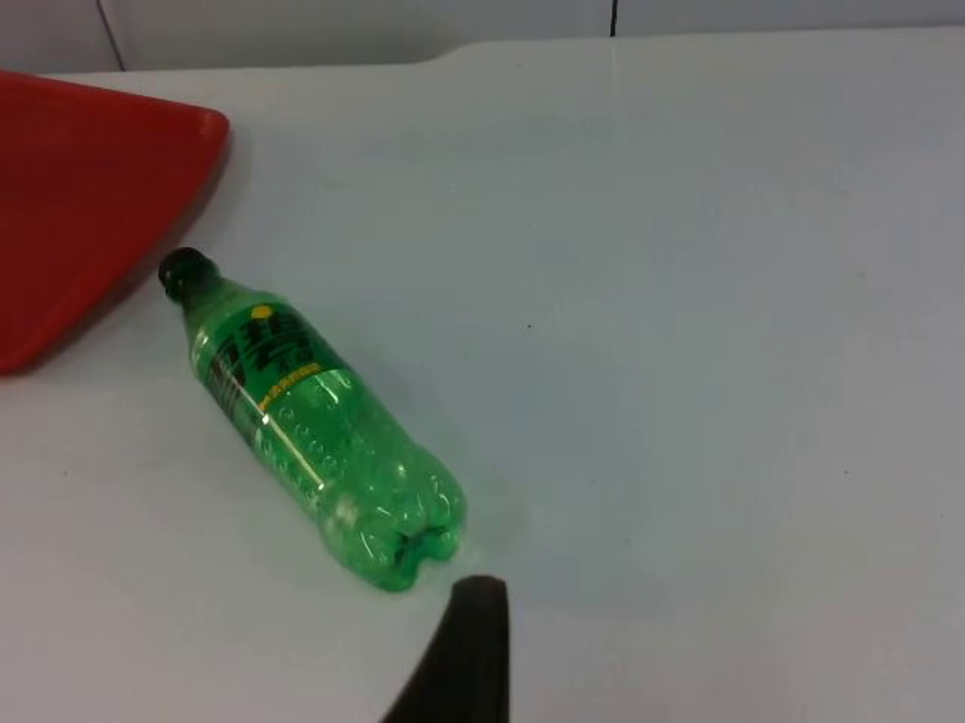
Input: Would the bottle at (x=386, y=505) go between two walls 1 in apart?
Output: No
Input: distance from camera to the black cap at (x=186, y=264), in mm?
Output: Approx. 521 mm
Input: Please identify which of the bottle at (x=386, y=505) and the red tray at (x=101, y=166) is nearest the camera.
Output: The bottle
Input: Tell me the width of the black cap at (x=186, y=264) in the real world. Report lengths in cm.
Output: Approx. 2.7 cm
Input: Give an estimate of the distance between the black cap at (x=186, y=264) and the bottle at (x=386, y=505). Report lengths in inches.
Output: Approx. 8.2 in
